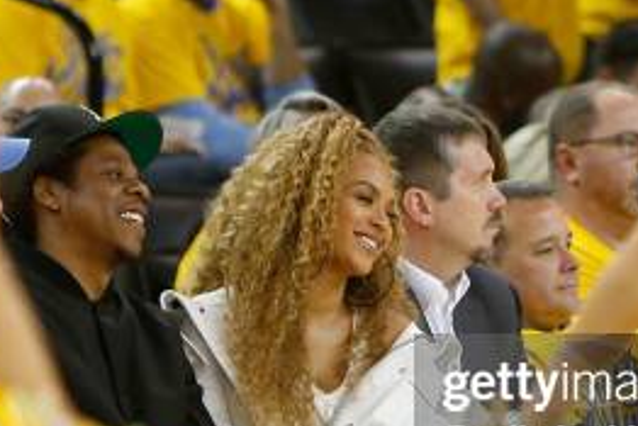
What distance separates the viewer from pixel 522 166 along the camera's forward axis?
52.5 feet

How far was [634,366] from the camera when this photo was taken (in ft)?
40.7

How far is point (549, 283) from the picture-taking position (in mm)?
14136

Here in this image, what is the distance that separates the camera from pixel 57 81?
55.6 feet

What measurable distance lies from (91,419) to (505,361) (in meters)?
1.50

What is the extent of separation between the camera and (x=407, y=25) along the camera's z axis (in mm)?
21209

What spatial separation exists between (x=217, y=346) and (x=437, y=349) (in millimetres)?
555

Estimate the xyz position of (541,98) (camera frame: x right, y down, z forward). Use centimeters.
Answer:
(64, -33, 1705)

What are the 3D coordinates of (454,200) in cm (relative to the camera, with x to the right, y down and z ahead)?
(31, -3, 1350)

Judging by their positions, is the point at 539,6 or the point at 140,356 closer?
the point at 140,356

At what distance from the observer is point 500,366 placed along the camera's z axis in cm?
1237

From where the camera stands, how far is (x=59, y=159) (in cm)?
1173

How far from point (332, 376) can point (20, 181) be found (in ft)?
3.26

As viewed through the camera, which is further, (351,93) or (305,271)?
(351,93)

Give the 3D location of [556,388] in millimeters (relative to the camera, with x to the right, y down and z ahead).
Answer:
(374, 276, 9353)

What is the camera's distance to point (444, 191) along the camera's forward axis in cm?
1350

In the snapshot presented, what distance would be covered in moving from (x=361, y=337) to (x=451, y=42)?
7.13 metres

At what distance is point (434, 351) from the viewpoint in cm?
1247

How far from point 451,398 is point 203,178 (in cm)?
521

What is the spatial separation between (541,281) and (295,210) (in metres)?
1.94

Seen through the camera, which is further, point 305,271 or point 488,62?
point 488,62
